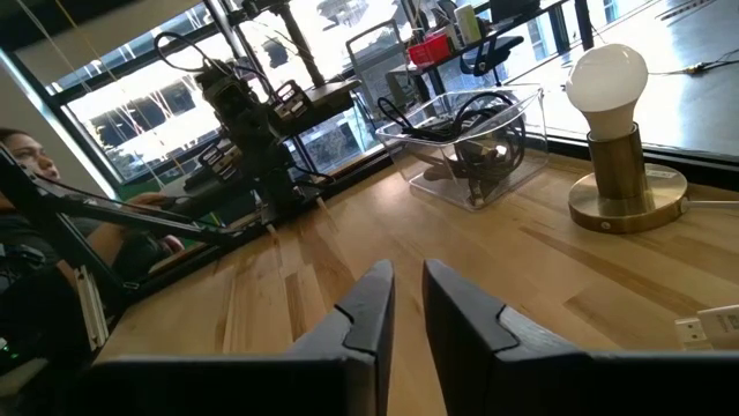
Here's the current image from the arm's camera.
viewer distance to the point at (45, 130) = 2.8 m.
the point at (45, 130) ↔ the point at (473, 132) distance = 3.6 m.
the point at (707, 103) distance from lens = 2.1 m.
